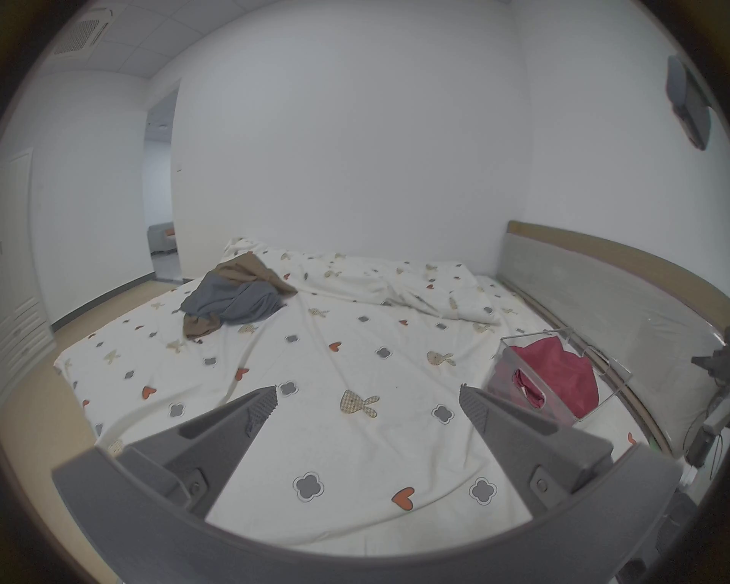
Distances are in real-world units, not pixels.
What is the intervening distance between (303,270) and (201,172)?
1.46 m

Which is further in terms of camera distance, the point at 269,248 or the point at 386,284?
the point at 269,248

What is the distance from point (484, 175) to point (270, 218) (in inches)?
59.50

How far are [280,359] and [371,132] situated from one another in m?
1.32

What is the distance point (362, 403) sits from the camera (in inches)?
15.28

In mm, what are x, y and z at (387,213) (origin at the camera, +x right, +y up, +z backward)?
(147, 513, -1214)

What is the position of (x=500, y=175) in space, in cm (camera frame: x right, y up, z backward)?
(89.9, 78.4, -102.6)

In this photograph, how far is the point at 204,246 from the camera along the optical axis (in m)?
1.49

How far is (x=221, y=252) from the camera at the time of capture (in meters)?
1.48

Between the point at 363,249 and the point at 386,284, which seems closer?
the point at 386,284

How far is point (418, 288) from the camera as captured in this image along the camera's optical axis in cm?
85.1

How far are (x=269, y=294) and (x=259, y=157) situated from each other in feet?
3.82

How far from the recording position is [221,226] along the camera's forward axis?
1.40m

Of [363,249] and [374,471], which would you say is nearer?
[374,471]

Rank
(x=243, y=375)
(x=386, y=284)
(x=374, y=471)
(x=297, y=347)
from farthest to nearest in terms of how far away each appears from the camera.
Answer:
(x=386, y=284) → (x=297, y=347) → (x=243, y=375) → (x=374, y=471)

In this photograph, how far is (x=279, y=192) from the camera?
4.077 ft

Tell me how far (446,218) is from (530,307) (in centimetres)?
73.5

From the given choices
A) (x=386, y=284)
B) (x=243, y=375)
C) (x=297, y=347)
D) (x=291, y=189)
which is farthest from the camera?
(x=291, y=189)

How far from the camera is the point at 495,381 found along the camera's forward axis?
0.36m

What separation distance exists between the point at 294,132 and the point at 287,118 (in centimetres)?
12.8

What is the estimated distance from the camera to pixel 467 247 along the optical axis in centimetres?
123.3

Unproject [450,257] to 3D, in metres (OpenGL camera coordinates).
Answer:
(0.580, 0.242, -1.268)

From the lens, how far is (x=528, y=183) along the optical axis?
3.316 feet
